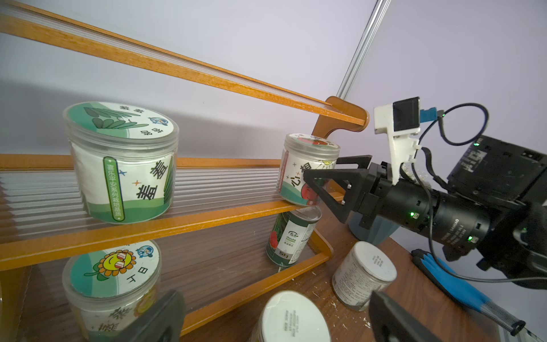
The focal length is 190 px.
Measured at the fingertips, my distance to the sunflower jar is 19.5 cm.
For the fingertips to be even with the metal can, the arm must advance 20.7 cm.
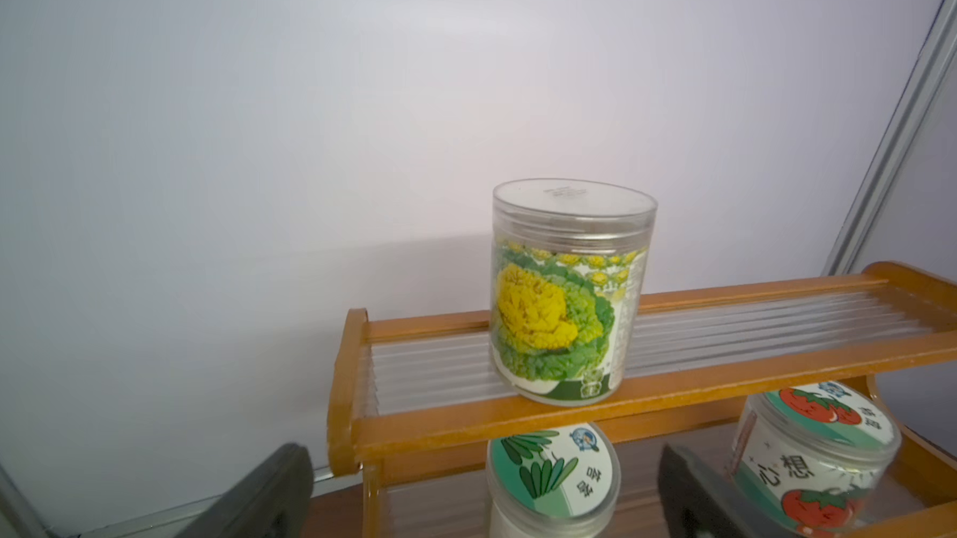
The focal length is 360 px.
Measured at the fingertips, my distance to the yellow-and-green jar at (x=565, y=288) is 8.6 cm.
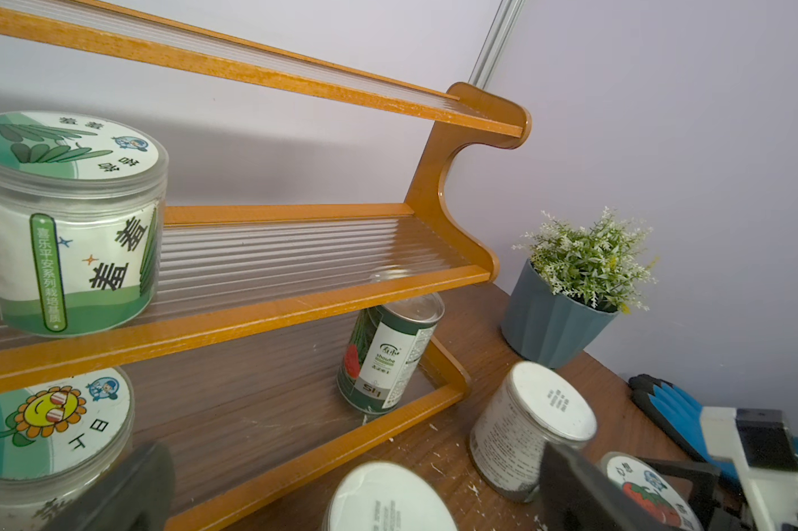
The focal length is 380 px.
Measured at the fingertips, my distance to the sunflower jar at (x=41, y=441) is 20.4 cm.
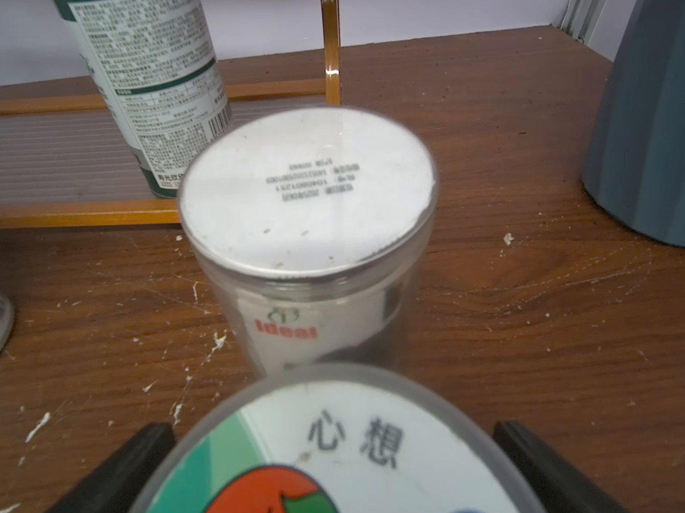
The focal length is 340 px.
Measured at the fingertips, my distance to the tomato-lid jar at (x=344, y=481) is 2.9 cm.
